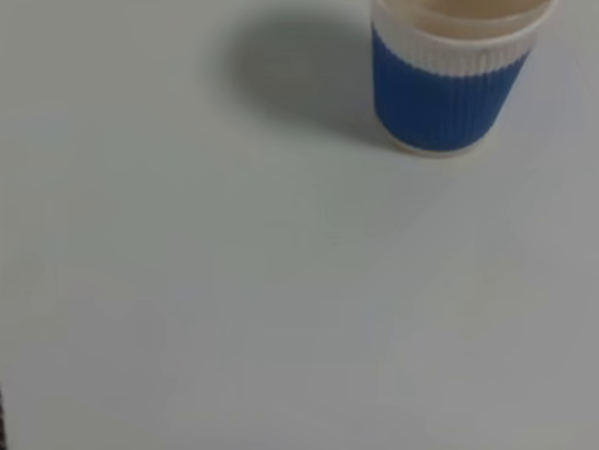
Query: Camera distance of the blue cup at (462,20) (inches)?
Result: That's 8.4 in.
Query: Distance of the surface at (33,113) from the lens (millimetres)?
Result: That's 271 mm.
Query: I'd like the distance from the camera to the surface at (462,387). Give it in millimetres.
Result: About 234 mm.
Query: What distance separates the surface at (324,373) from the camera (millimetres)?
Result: About 235 mm from the camera.
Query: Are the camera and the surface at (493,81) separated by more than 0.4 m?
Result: Nope
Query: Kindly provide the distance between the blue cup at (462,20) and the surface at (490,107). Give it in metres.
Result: About 0.043 m apart.
